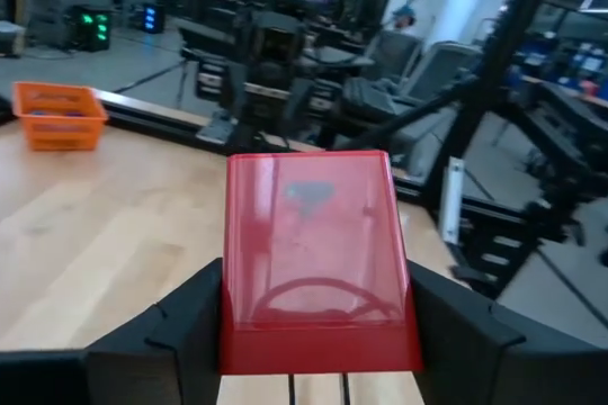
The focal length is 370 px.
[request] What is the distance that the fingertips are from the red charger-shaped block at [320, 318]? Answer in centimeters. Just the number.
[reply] 2.9
